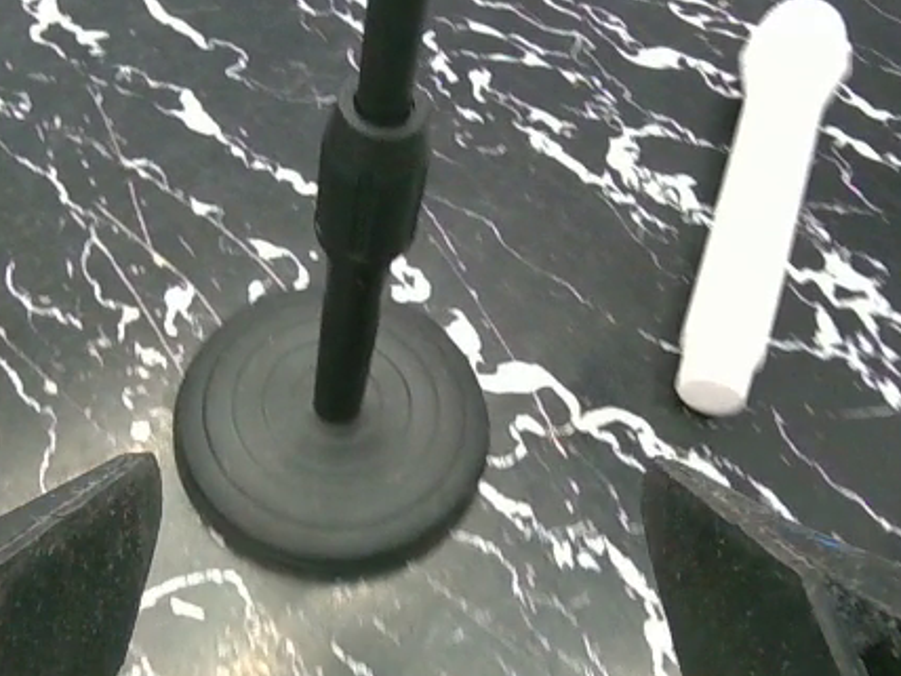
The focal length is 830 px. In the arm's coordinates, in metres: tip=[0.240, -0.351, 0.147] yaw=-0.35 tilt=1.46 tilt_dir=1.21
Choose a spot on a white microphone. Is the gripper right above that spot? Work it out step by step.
White microphone: at (798, 53)
Going straight down, the gripper lands at: (344, 664)
Offset right in the image ≈ 0.195 m
Offset up in the image ≈ 0.273 m
Image right, in the arm's axes = (cos(yaw), sin(yaw)) = (cos(-0.35), sin(-0.35)) = (0.939, -0.343)
Image up, in the arm's axes = (-sin(yaw), cos(yaw)) = (0.343, 0.939)
Move = offset right × image right + offset up × image up = 0.195 × (0.939, -0.343) + 0.273 × (0.343, 0.939) = (0.277, 0.189) m
New position = tip + move = (0.240, -0.351) + (0.277, 0.189) = (0.517, -0.162) m
Length of the move = √(0.277² + 0.189²) = 0.335 m
Lined up (within 0.02 m)? 0.335 ≥ 0.02, so no
